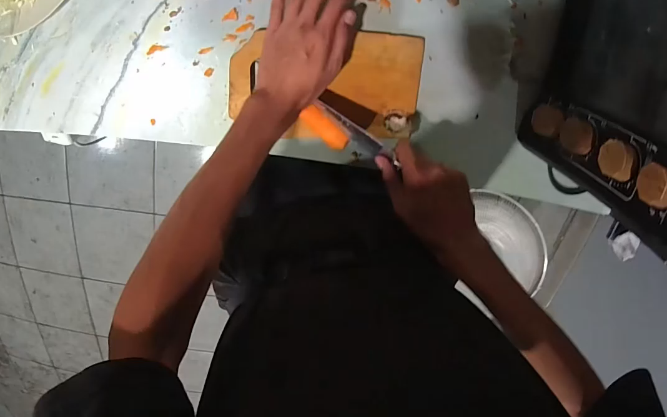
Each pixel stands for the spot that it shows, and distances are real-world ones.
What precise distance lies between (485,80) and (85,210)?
1590mm

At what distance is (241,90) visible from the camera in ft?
1.401

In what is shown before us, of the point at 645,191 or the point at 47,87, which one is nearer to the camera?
the point at 645,191

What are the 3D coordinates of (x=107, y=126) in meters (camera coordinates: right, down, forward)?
(-0.296, -0.110, 0.432)

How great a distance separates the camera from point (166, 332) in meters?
0.244

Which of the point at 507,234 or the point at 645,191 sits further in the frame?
the point at 507,234

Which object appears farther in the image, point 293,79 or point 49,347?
point 49,347

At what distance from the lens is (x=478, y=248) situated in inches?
14.84

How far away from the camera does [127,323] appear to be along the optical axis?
0.772ft

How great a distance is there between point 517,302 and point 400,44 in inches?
12.85

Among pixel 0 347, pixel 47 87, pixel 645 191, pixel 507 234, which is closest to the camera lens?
pixel 645 191

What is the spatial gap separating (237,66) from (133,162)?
115.4cm

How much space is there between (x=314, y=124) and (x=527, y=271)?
3.713 feet

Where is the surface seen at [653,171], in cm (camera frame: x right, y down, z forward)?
(29.9, -3.8, 26.6)

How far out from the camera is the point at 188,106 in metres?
0.441

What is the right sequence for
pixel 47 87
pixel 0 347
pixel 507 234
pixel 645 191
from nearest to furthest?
pixel 645 191, pixel 47 87, pixel 507 234, pixel 0 347

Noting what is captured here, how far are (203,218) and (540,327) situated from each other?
13.55 inches

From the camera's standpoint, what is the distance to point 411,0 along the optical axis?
41.7cm

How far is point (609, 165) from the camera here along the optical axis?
0.324m

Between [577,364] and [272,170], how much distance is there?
1.663 ft

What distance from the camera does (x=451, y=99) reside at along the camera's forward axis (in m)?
0.486

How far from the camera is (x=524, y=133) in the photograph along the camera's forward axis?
1.660ft

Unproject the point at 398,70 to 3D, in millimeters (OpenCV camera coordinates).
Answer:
(79, -169, 447)
